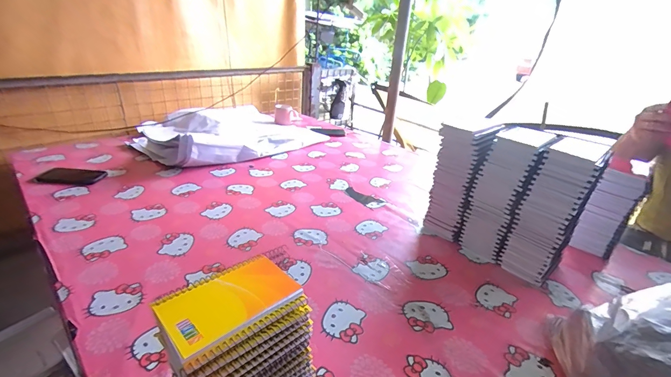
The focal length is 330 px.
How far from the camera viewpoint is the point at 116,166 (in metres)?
1.12

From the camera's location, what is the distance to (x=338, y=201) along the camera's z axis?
98.3 cm

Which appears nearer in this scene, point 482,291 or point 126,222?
point 482,291

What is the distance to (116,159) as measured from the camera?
3.806 ft

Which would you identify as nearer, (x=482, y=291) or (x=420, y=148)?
(x=482, y=291)

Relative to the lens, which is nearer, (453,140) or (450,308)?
(450,308)

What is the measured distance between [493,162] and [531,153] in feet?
0.24

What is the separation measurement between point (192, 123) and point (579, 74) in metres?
1.75

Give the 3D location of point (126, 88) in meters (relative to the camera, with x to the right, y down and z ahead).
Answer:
(-0.839, -0.401, 1.324)

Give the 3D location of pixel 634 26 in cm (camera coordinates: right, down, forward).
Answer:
(122.4, -66.5, 135.3)

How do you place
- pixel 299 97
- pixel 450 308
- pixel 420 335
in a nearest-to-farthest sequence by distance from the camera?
pixel 420 335 < pixel 450 308 < pixel 299 97

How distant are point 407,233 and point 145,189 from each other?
755mm

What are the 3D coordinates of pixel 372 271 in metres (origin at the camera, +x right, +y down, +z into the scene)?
(0.079, 0.178, 0.705)

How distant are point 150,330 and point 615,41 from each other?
192.0 cm

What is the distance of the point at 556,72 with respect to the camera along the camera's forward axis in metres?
1.54

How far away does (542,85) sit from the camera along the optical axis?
1575 mm

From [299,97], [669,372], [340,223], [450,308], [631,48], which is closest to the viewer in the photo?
[669,372]

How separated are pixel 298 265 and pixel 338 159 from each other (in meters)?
0.64

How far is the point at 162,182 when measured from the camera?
3.374 ft

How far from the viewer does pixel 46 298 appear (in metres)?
1.24

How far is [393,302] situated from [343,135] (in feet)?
3.36

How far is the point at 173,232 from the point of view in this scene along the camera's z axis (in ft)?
2.53

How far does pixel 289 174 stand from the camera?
1.12 metres
